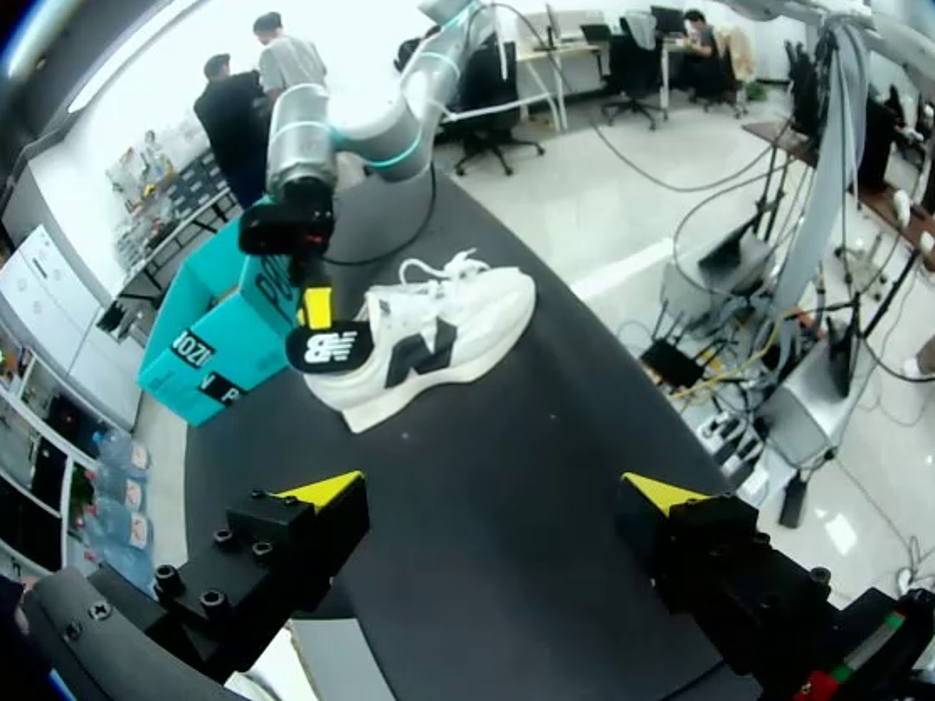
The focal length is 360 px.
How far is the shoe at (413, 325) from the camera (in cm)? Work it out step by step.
True size ≈ 14.2 cm
Opposite edges: (380, 285), (461, 382)
Size in pixels = √((461 - 380)² + (382 - 285)²) = 126 px
Distance = focal length · true size / size in pixels = 360 · 14.2 / 126 = 40.6 cm
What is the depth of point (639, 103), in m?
2.602
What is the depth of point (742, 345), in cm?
99.0
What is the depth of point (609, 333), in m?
0.407
